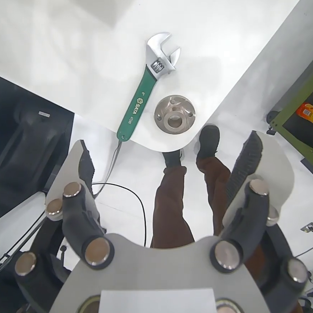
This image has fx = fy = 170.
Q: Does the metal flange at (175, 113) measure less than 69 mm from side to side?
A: Yes.
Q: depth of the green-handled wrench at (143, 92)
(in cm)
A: Looks like 22.0 cm.
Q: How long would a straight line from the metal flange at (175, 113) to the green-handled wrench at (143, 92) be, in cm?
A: Just about 4.9 cm.
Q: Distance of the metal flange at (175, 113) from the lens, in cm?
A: 22.7 cm from the camera.
